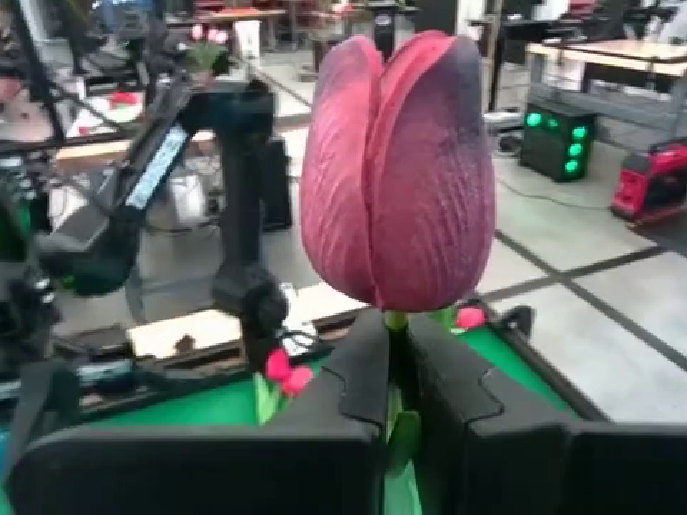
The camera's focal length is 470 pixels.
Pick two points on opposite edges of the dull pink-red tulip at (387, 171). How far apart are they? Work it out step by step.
True span: about 3.6 cm
Edge pixels: (301, 171), (493, 171)
Span in pixels = 493 - 301 = 192 px
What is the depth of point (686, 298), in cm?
216.6
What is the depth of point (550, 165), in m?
3.431
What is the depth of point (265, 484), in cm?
3.5
